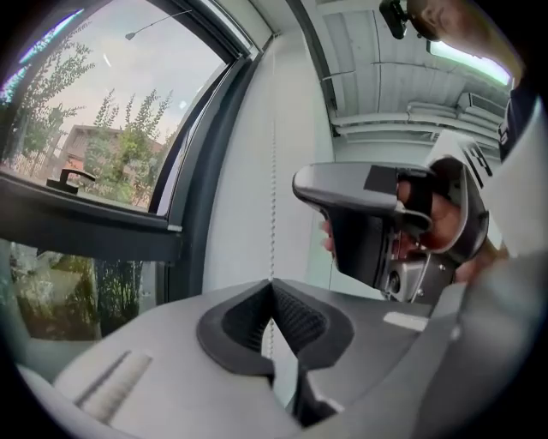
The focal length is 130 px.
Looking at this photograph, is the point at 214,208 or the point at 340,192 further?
the point at 214,208

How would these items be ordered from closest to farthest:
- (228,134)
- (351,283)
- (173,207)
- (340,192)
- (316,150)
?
(340,192), (316,150), (173,207), (228,134), (351,283)

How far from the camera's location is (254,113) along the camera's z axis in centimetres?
28.5

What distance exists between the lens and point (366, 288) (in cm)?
112.1

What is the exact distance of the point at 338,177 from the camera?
0.260 feet

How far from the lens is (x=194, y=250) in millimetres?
248

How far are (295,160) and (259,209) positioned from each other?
10.0cm

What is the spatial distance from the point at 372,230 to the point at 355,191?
2.38 inches

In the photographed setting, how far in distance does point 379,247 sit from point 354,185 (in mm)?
72

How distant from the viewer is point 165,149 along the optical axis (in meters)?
0.34

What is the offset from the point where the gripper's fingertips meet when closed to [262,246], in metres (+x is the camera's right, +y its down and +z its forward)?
(-0.020, -0.006, 0.092)

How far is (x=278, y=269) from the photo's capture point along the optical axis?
180mm

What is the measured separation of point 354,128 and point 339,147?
1.253 ft

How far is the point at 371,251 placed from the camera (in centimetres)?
10.1

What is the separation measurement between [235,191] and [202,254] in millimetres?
155

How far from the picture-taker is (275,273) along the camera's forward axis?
182mm

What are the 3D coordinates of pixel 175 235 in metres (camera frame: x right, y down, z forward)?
(-0.216, 0.042, 0.255)

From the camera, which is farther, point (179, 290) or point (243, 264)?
point (179, 290)

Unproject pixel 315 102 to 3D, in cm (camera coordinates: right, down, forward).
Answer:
(9.3, -23.4, 20.5)

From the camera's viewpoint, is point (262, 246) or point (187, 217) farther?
point (187, 217)

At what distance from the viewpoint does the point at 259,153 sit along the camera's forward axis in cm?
24.2

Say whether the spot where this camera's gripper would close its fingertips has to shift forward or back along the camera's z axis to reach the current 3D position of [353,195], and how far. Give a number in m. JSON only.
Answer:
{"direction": "back", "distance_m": 0.038}

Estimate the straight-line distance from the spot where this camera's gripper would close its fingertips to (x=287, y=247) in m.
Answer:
0.07

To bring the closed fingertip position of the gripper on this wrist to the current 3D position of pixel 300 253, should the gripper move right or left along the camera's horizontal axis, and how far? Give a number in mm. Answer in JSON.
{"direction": "right", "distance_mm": 32}

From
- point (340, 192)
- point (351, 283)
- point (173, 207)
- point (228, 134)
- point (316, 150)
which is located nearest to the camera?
point (340, 192)

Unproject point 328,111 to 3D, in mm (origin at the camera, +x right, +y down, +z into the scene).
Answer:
(725, -1311, 1271)

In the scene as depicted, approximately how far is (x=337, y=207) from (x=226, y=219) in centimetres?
22.1
